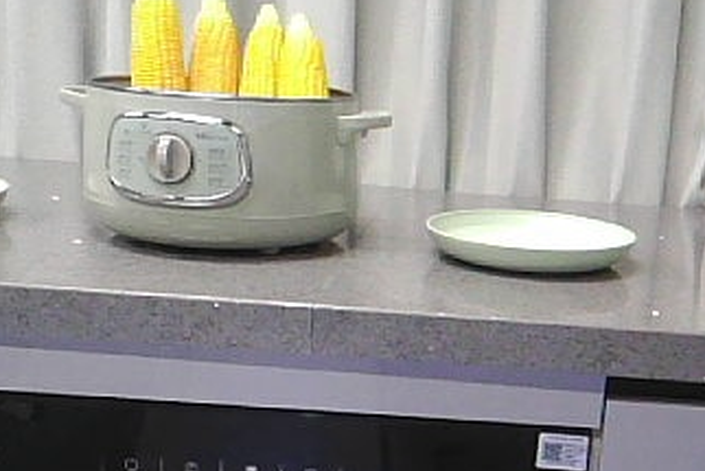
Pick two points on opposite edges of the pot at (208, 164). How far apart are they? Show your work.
True span ~ 23.6 cm
Edge pixels: (82, 157), (355, 174)
Apparent span = sqrt((355 - 82)**2 + (174 - 157)**2) = 274 px
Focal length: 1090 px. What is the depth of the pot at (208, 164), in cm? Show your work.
Distance from the camera = focal length * true span / apparent span = 1090 * 23.6 / 274 = 93.9 cm
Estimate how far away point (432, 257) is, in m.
1.015
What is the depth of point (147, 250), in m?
0.958
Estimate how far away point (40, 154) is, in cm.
144.1
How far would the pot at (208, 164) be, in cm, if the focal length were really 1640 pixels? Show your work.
Distance from the camera = focal length * true span / apparent span = 1640 * 23.6 / 274 = 141.3 cm
